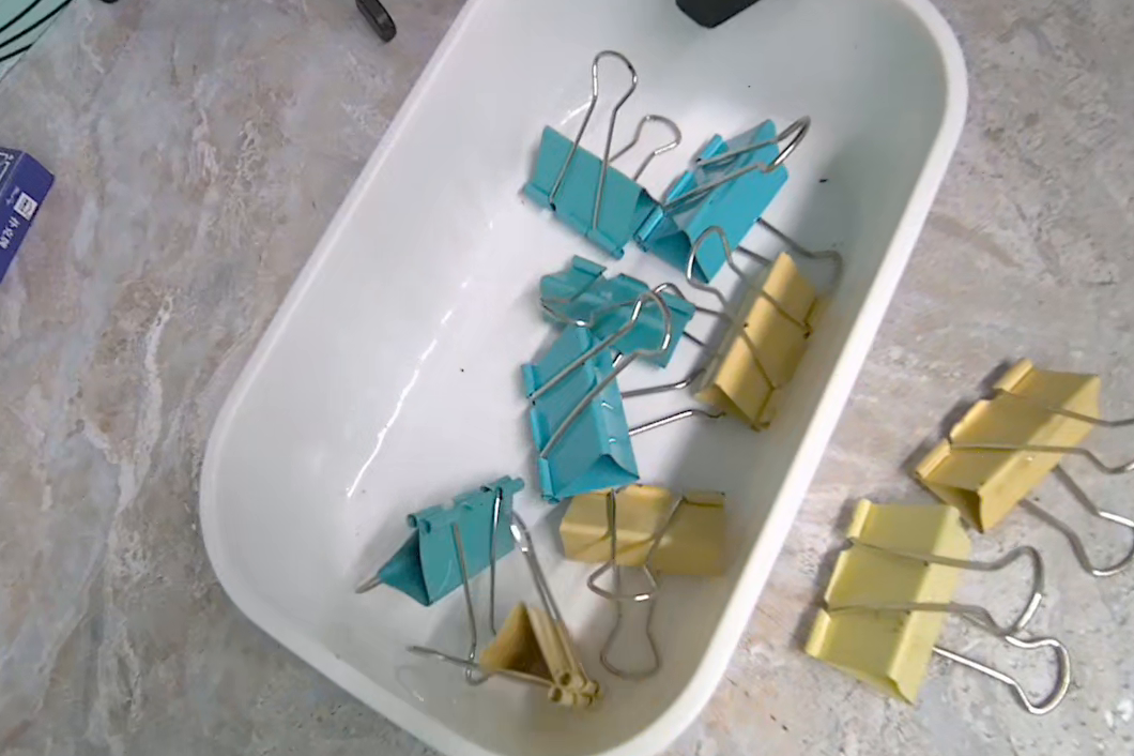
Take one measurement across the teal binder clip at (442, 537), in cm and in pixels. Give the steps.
True size: about 2.6 cm
Endpoints: (422, 510), (470, 576)
Size in pixels = sqrt((470 - 422)^2 + (576 - 510)^2) = 82 px
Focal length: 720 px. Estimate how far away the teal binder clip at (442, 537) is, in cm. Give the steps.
Distance from the camera = focal length * true size / size in pixels = 720 * 2.6 / 82 = 22.8 cm
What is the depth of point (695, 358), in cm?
26.2
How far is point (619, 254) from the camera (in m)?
0.28
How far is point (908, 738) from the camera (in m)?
0.21
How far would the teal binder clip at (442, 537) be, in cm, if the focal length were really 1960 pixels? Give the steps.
Distance from the camera = focal length * true size / size in pixels = 1960 * 2.6 / 82 = 62.1 cm
